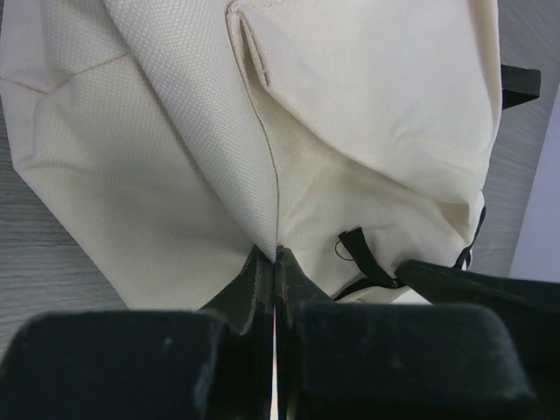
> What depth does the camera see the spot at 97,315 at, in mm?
34 mm
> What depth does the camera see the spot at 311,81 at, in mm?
135 mm
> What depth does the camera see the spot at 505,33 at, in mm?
435 mm
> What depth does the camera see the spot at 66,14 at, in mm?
98 mm
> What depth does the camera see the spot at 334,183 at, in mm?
157 mm
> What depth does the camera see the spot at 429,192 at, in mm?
175 mm
